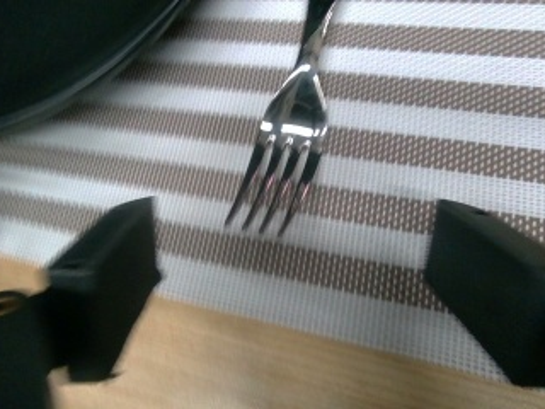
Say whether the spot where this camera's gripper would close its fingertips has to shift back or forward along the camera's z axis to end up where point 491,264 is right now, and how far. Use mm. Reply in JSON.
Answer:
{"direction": "back", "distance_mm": 40}

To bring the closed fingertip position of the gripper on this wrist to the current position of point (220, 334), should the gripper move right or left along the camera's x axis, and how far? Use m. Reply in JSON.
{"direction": "left", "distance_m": 0.021}

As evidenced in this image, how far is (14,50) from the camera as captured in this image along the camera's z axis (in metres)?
0.163

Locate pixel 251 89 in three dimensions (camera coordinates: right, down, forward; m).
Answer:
(-0.008, -0.045, 0.145)

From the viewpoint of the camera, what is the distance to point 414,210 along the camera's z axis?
12.2cm

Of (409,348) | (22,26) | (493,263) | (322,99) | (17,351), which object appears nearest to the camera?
(17,351)

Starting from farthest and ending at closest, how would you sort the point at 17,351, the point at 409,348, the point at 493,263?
the point at 409,348, the point at 493,263, the point at 17,351

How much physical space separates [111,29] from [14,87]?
4.8 cm

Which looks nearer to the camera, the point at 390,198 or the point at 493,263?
the point at 493,263

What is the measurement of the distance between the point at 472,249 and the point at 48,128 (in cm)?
16.5

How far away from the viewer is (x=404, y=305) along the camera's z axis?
115mm

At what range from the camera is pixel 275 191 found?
0.131m

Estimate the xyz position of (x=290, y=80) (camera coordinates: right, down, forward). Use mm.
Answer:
(7, -47, 142)

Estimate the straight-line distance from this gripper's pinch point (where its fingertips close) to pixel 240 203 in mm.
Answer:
25

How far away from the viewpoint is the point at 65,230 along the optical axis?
14.1 centimetres

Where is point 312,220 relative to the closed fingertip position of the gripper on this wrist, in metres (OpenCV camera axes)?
(0.010, -0.001, 0.014)

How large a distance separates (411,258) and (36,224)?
0.141 m

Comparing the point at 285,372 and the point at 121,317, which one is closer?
the point at 121,317

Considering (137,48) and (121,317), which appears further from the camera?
(137,48)

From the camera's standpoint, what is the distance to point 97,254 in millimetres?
65

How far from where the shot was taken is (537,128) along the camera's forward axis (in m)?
0.123

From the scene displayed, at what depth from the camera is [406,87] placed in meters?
0.135

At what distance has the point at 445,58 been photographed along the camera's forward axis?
0.444 ft

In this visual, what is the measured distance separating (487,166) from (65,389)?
0.158 m

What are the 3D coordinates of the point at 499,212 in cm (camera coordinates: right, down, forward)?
(7.0, 0.2, 11.8)

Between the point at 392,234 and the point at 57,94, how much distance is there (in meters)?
0.125

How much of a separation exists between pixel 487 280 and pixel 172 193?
104 millimetres
